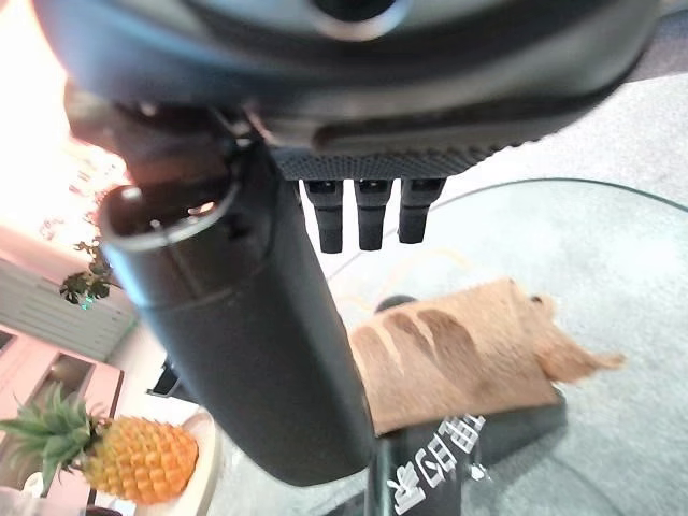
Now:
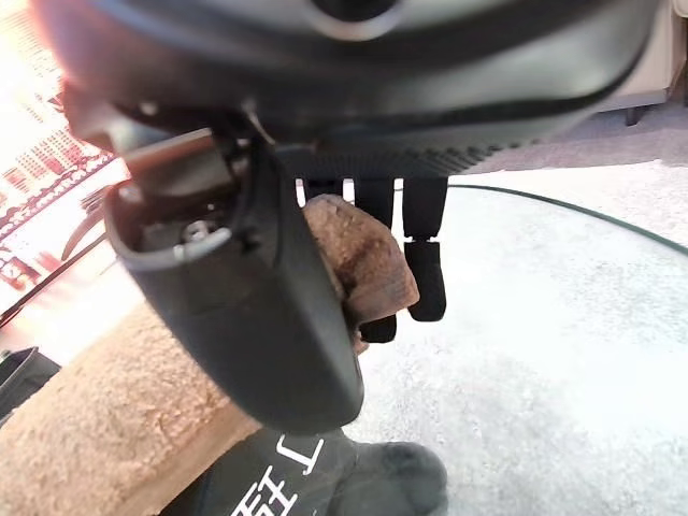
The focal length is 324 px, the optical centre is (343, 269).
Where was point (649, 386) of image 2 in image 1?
out of view
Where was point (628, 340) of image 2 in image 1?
out of view
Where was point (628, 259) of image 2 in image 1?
out of view
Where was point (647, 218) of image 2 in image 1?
out of view
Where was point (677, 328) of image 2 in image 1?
out of view
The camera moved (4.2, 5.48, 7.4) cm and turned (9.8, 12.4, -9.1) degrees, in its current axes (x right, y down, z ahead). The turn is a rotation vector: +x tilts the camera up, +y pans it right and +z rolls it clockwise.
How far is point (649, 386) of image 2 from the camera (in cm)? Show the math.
Same point in image 1: out of view, so can't triangulate
Depth by eye ≈ 38.9 cm
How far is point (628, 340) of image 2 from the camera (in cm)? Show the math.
Same point in image 1: out of view, so can't triangulate
Depth by eye ≈ 43.4 cm
